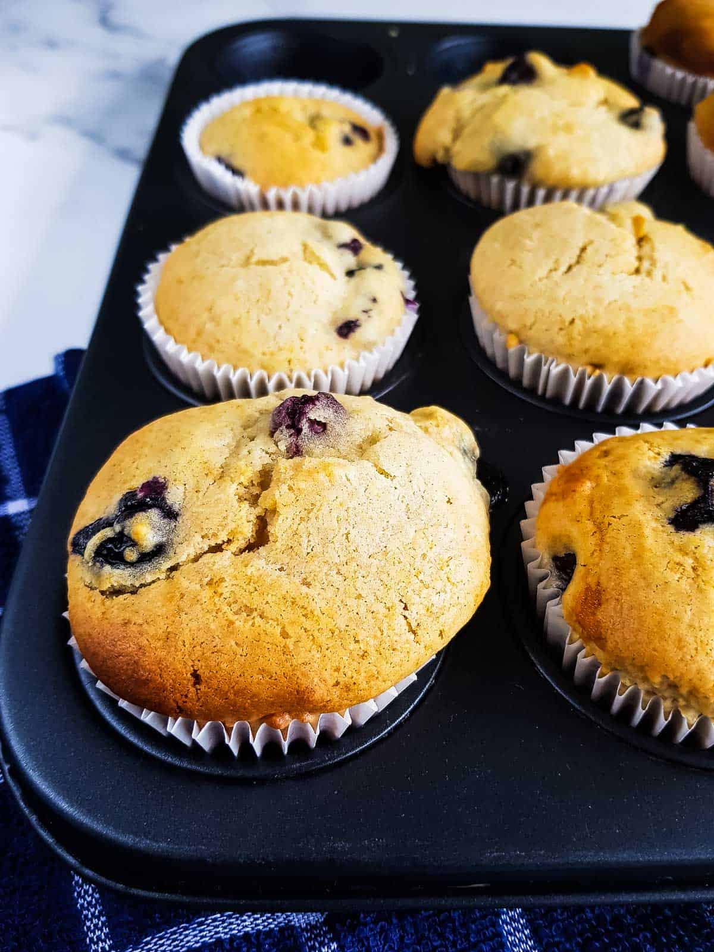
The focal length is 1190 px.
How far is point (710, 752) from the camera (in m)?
0.23
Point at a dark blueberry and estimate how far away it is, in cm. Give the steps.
Pixel: (117, 523)
Edge pixels: (91, 558), (166, 488)
Apparent size = √((166 − 91)² + (558 − 488)²) = 103 px
True size ≈ 2.0 cm
Depth = focal length × true size / apparent size = 1190 × 2.0 / 103 = 23.1 cm
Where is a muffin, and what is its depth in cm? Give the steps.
Pixel: (276, 557)
Edge pixels: (71, 608), (485, 503)
Apparent size = √((485 − 71)² + (608 − 503)²) = 427 px
True size ≈ 8.2 cm
Depth = focal length × true size / apparent size = 1190 × 8.2 / 427 = 22.9 cm
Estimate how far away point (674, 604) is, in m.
0.23
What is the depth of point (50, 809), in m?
0.22
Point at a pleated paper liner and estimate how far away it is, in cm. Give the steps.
Pixel: (256, 729)
Edge pixels: (96, 686), (407, 686)
Apparent size = 407 − 96 = 311 px
True size ≈ 5.9 cm
Depth = focal length × true size / apparent size = 1190 × 5.9 / 311 = 22.6 cm
